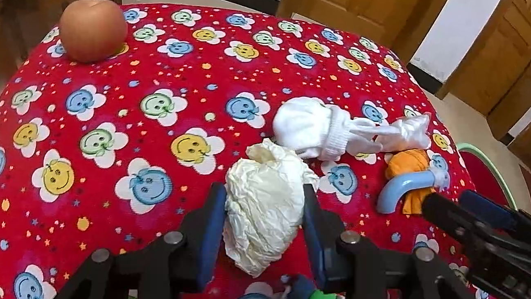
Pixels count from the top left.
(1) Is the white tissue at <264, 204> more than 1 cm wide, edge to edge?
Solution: Yep
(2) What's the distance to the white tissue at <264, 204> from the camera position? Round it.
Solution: 10 cm.
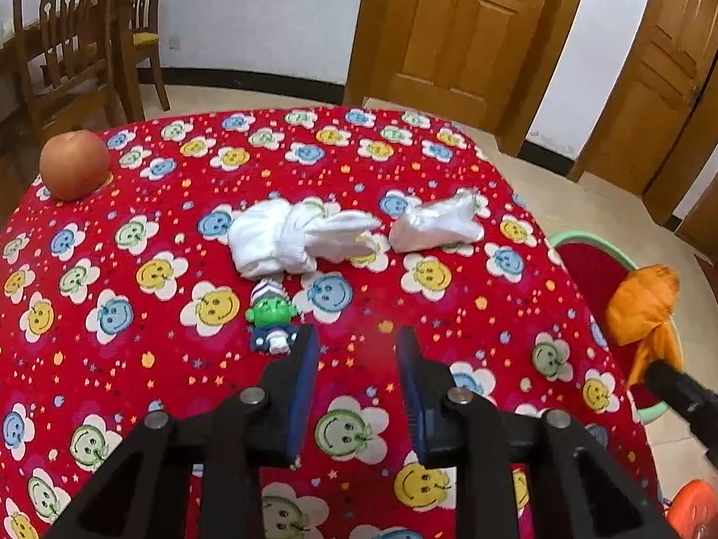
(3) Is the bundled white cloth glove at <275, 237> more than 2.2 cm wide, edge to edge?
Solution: Yep
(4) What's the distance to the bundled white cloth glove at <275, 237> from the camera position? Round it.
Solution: 18 cm.
